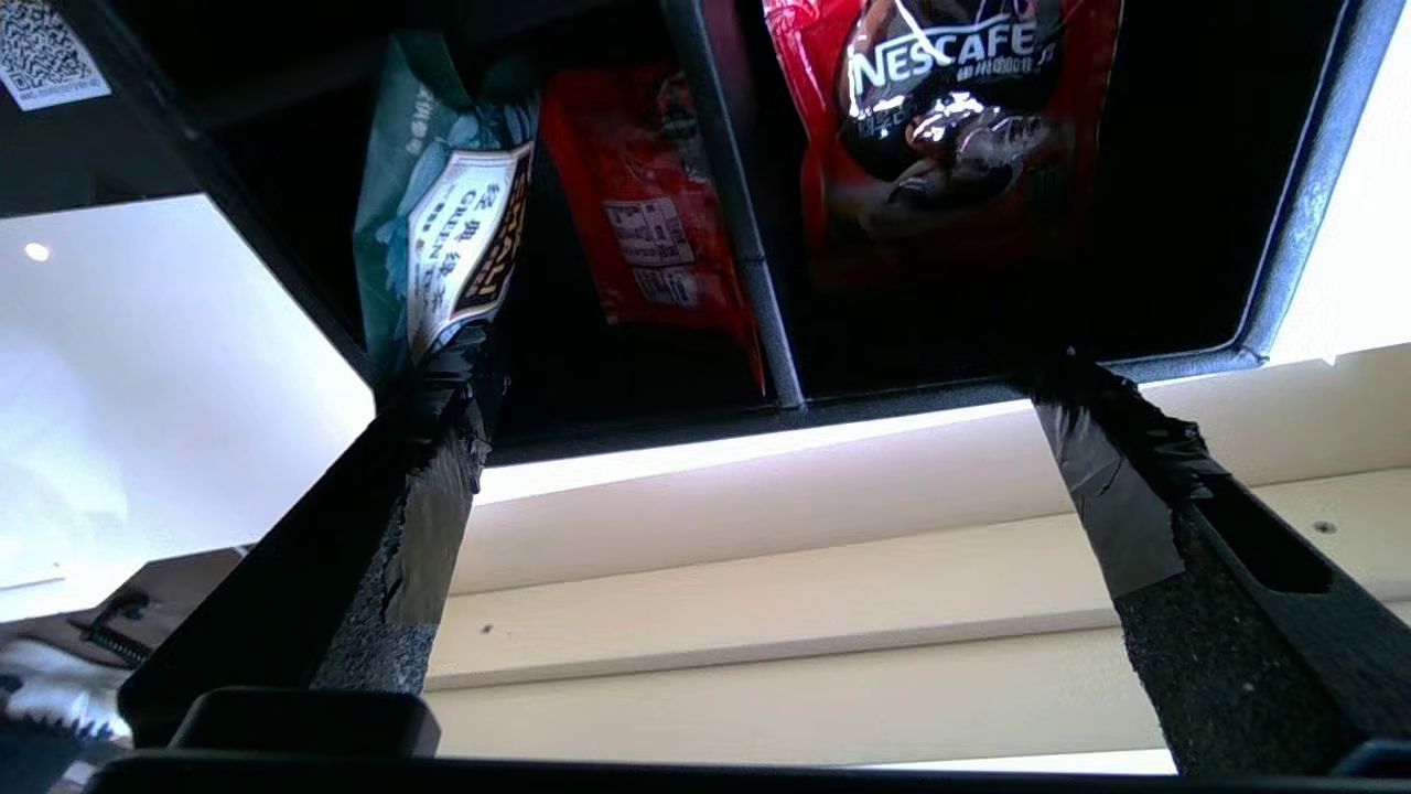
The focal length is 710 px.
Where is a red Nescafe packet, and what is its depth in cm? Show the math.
Location: (948, 89)
Endpoints: (809, 144), (1096, 144)
Apparent span = 1096 − 809 = 287 px
Actual span ≈ 5.7 cm
Distance = focal length × actual span ÷ apparent span = 710 × 5.7 ÷ 287 = 14.1 cm
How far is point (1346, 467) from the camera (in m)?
0.32
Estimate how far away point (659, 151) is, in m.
0.15
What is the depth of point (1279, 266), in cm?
12.9
